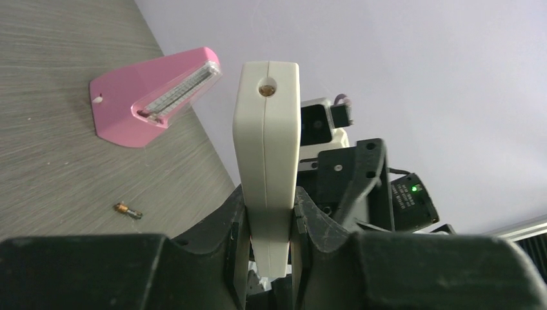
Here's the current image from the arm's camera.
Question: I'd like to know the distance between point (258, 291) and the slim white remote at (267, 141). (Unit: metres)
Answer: ~0.639 m

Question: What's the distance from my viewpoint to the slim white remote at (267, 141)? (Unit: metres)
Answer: ~0.083 m

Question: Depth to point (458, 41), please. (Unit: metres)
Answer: ~0.653 m

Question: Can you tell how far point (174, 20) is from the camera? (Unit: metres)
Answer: ~0.701 m

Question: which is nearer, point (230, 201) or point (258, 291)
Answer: point (230, 201)

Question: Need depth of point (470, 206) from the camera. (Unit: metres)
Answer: ~0.765 m

